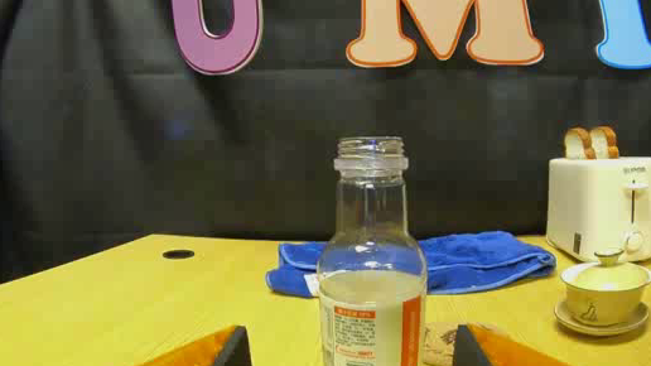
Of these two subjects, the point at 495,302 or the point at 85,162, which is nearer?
the point at 495,302

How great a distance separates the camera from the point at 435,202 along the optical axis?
0.65 m

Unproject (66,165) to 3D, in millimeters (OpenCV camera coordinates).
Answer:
(-545, -30, 721)

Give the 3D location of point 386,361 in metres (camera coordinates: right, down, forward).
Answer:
(0.031, 0.109, 0.195)

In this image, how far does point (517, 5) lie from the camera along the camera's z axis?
575mm

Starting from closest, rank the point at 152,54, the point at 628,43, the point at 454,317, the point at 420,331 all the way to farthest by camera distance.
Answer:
1. the point at 420,331
2. the point at 454,317
3. the point at 628,43
4. the point at 152,54

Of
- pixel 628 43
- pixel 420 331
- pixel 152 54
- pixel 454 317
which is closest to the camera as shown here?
pixel 420 331

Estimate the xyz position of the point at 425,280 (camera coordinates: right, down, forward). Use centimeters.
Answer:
(5.3, 6.0, 20.5)

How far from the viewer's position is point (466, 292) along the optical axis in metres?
0.43

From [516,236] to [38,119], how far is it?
0.98m

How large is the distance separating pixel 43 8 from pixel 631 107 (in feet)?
4.03

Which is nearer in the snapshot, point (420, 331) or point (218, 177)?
point (420, 331)

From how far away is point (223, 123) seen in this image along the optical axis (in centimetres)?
70.0

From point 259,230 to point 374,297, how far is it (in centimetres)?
55.8

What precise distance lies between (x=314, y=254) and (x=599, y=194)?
382 mm

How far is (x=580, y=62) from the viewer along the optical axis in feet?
1.91

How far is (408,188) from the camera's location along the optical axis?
2.118 ft

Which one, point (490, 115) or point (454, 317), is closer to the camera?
point (454, 317)

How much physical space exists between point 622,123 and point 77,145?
1056 mm

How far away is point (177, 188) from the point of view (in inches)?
28.74

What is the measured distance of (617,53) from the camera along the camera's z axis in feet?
1.79

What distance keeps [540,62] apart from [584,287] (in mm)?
476

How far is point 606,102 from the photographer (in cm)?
57.7
